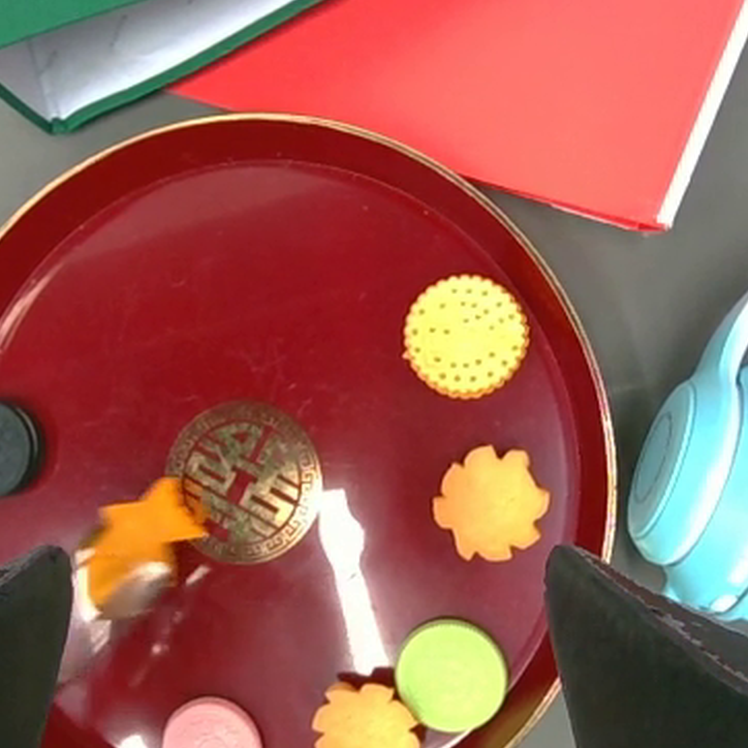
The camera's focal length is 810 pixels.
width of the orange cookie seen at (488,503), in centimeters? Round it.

I'd put it at 4 centimeters.

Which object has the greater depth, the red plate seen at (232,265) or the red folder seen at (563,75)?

The red plate sits farther back.

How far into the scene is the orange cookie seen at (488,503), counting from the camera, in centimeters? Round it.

It's about 31 centimeters away.

